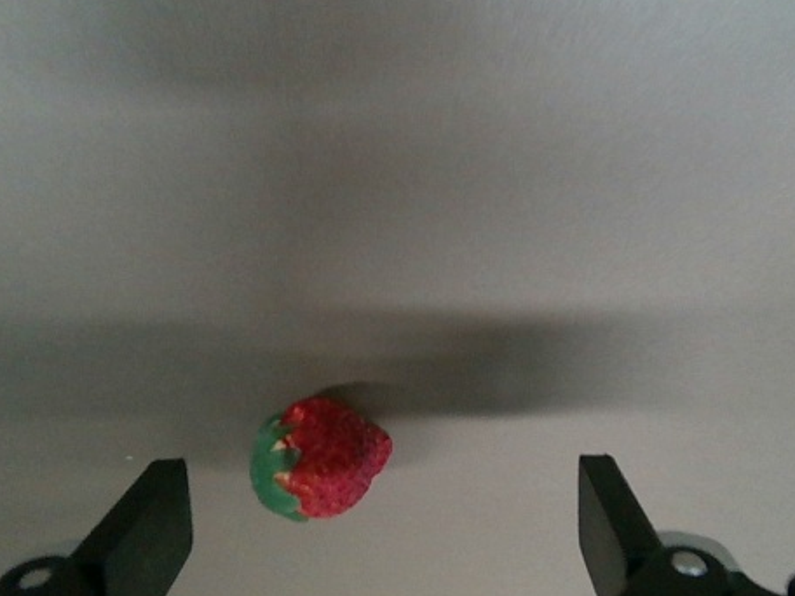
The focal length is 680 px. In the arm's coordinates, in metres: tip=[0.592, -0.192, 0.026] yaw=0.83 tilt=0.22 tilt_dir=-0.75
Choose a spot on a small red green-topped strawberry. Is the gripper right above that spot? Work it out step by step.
Small red green-topped strawberry: at (318, 457)
Where the gripper would land: (391, 394)
Offset right in the picture ≈ -0.018 m
Offset up in the picture ≈ -0.003 m
Picture right, in the arm's axes = (cos(yaw), sin(yaw)) = (cos(0.83), sin(0.83)) = (0.675, 0.738)
Picture up, in the arm's axes = (-sin(yaw), cos(yaw)) = (-0.738, 0.675)
Move = offset right × picture right + offset up × picture up = -0.018 × (0.675, 0.738) + (-0.003) × (-0.738, 0.675) = (-0.010, -0.015) m
New position = tip + move = (0.592, -0.192) + (-0.010, -0.015) = (0.582, -0.207) m
Length of the move = √((-0.010)² + (-0.015)²) = 0.018 m
Lined up (within 0.02 m)? 0.018 < 0.02, so yes
